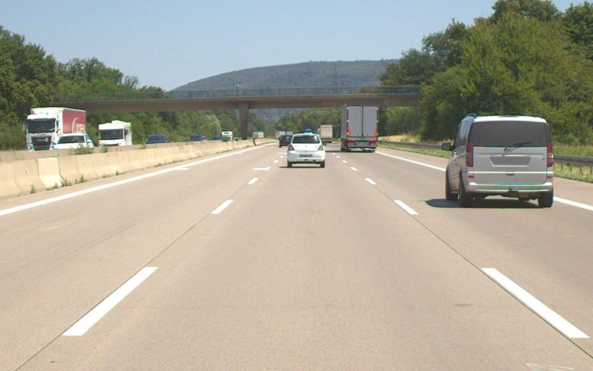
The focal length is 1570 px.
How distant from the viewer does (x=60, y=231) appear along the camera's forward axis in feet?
79.3

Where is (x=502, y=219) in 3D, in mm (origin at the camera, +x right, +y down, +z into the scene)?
(3665, 595, 27981)

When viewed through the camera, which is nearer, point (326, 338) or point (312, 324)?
point (326, 338)

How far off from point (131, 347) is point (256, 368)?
4.39ft

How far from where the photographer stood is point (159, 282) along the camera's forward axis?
1612 centimetres

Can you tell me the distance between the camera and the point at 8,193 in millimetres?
34722

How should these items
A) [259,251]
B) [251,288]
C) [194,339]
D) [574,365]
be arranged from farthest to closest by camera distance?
[259,251], [251,288], [194,339], [574,365]

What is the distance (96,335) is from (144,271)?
5.63 meters

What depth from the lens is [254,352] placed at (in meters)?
11.0

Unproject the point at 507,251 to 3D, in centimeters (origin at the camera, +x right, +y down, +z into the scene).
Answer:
(274, 85, 2040)

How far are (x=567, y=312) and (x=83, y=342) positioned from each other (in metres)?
4.39

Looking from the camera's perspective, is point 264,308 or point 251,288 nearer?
point 264,308

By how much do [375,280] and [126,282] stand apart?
256 cm

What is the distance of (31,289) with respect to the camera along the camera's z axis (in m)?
15.5

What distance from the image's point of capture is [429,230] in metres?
24.8

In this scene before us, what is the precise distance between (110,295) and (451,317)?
3.53 metres

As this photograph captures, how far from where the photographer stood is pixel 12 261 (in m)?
18.6

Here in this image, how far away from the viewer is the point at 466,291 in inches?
600

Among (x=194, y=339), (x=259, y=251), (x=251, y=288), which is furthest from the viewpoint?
(x=259, y=251)

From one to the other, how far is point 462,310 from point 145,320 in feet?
9.18

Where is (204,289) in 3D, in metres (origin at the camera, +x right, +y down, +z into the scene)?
(-0.90, 1.01, 15.46)

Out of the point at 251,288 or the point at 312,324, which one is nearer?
the point at 312,324

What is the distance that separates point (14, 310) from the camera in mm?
13565
